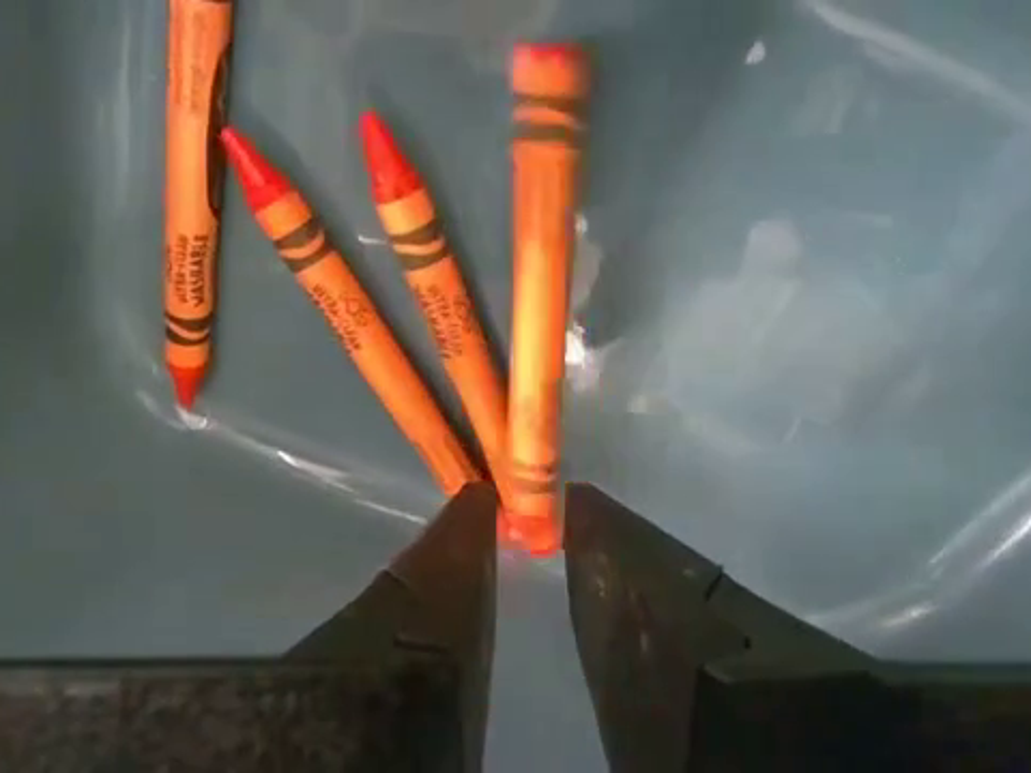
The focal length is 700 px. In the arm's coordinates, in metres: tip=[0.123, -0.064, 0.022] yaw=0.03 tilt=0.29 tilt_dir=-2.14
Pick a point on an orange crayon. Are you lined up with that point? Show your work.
Orange crayon: pixel (538, 280)
Going straight down, the gripper lands at: (537, 474)
Error right in the picture ≈ -0.002 m
Error up in the picture ≈ 0.034 m
Picture right, in the arm's axes = (cos(yaw), sin(yaw)) = (cos(0.03), sin(0.03)) = (1.000, 0.030)
Picture up, in the arm's axes = (-sin(yaw), cos(yaw)) = (-0.030, 1.000)
Move = error right * picture right + error up * picture up = -0.002 * (1.000, 0.030) + 0.034 * (-0.030, 1.000) = (-0.003, 0.034) m
New position = tip + move = (0.123, -0.064) + (-0.003, 0.034) = (0.120, -0.030) m
Length of the move = sqrt((-0.003)^2 + 0.034^2) = 0.034 m
Lined up (within 0.02 m)? 0.034 >= 0.02, so no
